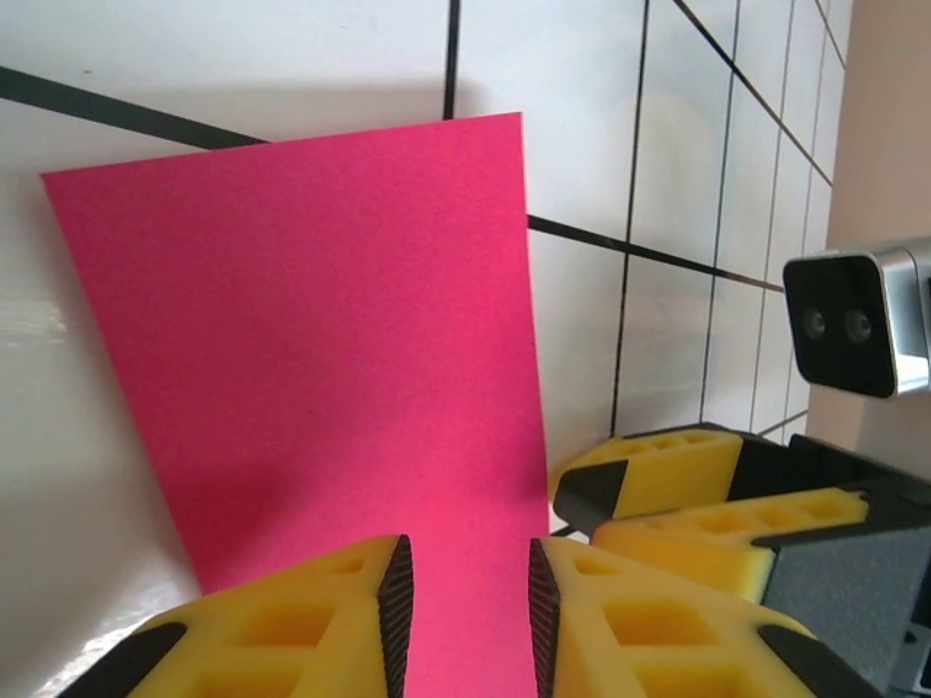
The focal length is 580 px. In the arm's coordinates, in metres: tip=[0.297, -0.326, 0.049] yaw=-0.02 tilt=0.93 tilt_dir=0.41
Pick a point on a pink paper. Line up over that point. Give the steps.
Pink paper: pixel (312, 304)
Where the gripper would land: (331, 506)
Error right in the image ≈ -0.005 m
Error up in the image ≈ 0.041 m
Image right, in the arm's axes = (cos(yaw), sin(yaw)) = (cos(-0.02), sin(-0.02)) = (1.000, -0.020)
Image up, in the arm's axes = (-sin(yaw), cos(yaw)) = (0.020, 1.000)
Move = error right × image right + error up × image up = -0.005 × (1.000, -0.020) + 0.041 × (0.020, 1.000) = (-0.004, 0.041) m
Goal = tip + move = (0.297, -0.326) + (-0.004, 0.041) = (0.293, -0.285) m
Length of the move = √((-0.004)² + 0.041²) = 0.041 m
Lined up before the move (within 0.02 m)? 0.041 ≥ 0.02, so no
